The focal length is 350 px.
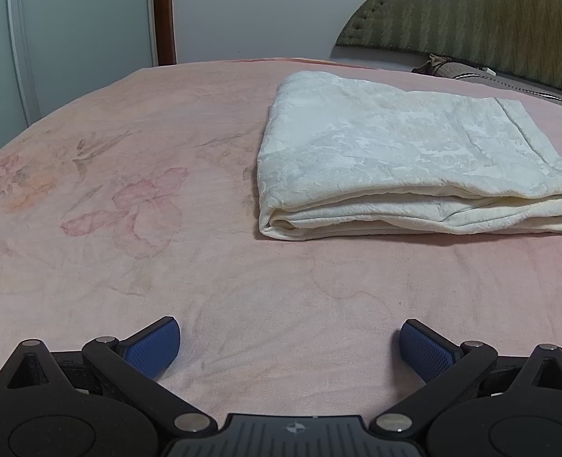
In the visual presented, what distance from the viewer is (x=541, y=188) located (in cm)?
19.0

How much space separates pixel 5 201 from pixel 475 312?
1.111ft

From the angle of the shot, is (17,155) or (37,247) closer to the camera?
(37,247)

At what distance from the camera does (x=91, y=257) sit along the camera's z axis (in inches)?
6.97

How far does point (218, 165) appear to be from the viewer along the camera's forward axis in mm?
262

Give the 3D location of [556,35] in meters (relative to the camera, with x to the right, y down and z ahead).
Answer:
(1.139, -0.843, 0.936)

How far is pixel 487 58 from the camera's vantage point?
3.587ft

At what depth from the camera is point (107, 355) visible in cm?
8.2

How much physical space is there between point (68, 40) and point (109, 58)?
0.22 metres

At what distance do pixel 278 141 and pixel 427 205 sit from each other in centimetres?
11.7

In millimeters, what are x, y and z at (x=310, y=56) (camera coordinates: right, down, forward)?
(111, -699, 1281)

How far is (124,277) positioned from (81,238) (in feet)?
0.17

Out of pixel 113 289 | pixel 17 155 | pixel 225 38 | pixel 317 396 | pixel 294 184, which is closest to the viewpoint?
pixel 317 396

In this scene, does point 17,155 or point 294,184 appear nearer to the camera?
point 294,184

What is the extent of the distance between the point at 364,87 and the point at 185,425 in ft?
1.08

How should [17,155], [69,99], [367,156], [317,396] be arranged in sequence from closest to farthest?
[317,396] → [367,156] → [17,155] → [69,99]

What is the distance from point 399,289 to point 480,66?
1385 millimetres

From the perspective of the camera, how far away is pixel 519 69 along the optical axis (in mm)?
1075

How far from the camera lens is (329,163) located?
200 mm

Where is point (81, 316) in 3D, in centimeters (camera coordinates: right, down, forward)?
(-9.7, 4.1, 14.5)

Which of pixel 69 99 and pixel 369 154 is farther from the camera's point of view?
pixel 69 99

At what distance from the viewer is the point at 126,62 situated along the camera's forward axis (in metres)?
1.07

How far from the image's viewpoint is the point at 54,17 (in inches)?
26.10
